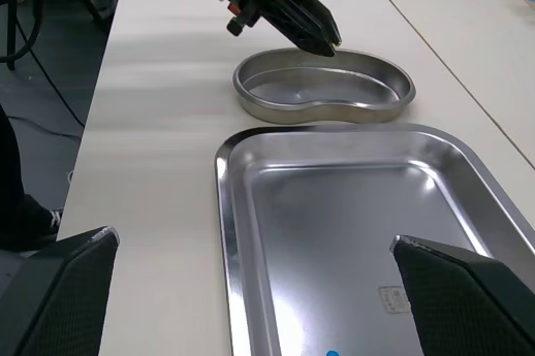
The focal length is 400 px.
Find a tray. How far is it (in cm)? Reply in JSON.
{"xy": [286, 85], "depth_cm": 43.1}
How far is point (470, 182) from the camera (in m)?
0.305
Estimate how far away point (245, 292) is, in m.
0.239
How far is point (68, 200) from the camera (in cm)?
32.8
